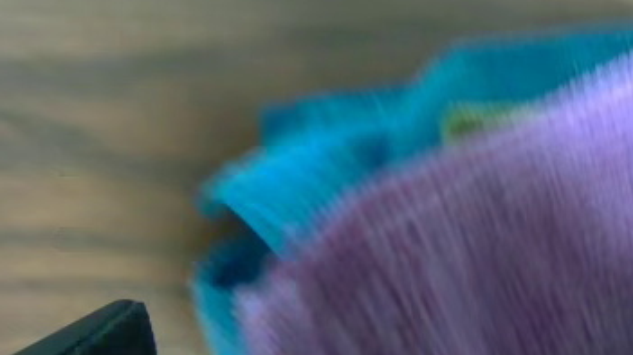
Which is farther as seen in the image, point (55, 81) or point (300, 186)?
point (55, 81)

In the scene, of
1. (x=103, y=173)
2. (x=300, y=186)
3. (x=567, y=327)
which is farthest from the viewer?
(x=103, y=173)

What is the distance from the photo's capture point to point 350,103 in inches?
8.12

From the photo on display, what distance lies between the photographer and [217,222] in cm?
20.5

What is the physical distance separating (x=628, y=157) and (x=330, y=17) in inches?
5.56

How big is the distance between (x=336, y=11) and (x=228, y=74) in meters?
0.048

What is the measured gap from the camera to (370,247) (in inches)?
4.19

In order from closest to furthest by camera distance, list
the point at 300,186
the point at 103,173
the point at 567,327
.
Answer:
the point at 567,327
the point at 300,186
the point at 103,173

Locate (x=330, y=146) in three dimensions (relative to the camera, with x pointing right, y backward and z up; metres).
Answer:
(0.005, -0.182, 0.010)

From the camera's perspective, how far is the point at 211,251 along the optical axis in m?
0.203

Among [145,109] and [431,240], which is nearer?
[431,240]

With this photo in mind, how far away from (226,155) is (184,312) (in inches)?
2.07

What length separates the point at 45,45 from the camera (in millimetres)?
225

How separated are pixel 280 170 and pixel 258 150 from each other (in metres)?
0.034

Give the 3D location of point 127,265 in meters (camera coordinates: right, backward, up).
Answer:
(-0.059, -0.203, -0.028)

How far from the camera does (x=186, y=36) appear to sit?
22.4 centimetres

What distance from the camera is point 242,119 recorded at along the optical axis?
0.703 feet

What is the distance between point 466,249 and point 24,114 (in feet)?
0.567

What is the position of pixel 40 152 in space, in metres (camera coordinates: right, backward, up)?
(-0.091, -0.214, 0.009)

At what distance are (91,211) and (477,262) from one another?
145 mm

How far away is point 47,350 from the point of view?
3.26 inches

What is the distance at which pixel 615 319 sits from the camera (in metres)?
0.103

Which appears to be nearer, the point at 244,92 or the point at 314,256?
the point at 314,256
